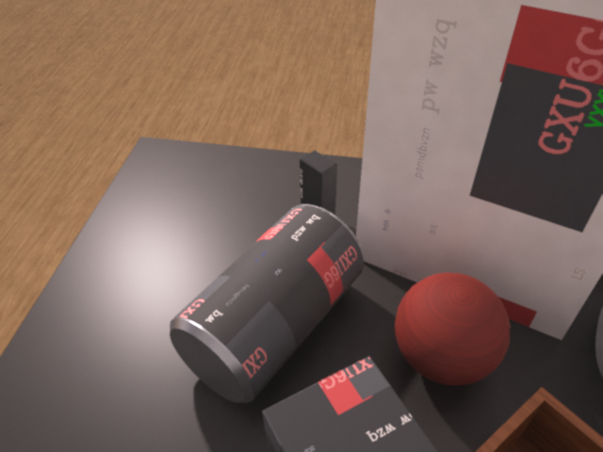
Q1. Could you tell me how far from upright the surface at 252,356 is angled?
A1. About 37 degrees.

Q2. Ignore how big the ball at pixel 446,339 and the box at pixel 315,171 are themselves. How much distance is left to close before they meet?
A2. About 10 centimetres.

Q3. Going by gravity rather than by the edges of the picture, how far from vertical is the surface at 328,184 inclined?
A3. About 0 degrees.

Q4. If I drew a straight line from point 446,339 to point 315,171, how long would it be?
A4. About 16 centimetres.

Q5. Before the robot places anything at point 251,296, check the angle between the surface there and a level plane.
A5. About 11 degrees.

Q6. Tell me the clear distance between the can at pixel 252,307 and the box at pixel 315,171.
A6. About 3 centimetres.

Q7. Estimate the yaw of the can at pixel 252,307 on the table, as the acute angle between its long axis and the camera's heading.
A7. About 38 degrees.

